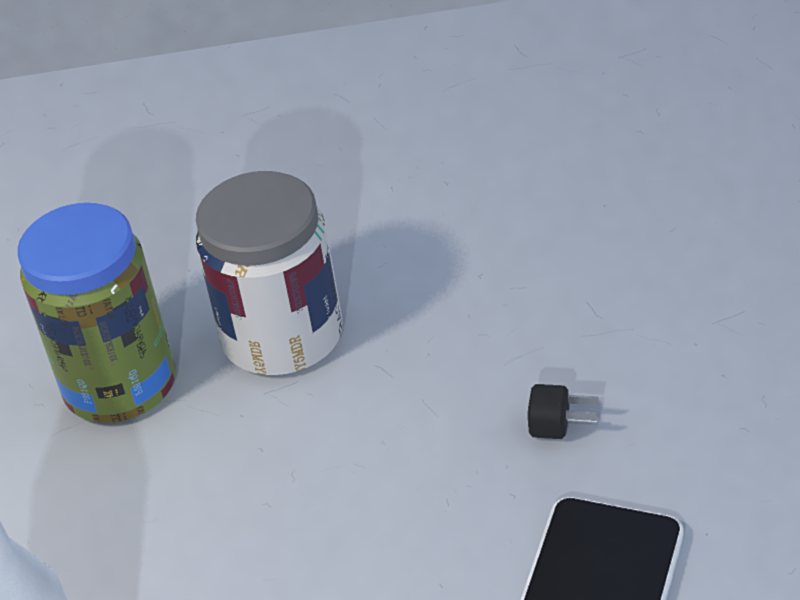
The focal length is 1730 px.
> Straight-line distance, the charger seen at (556, 411) to the jar seen at (96, 312)?
280 mm
> Say the depth of the charger seen at (556, 411).
1034 mm
> Depth to the jar seen at (96, 312), please.
1027 mm
> Find the depth of the spot at pixel (102, 363).
1056 mm
> Depth of the spot at pixel (134, 320) from the viewer?
1049 mm
> What is the distance between the camera and the spot at pixel (84, 295)?
1021 mm
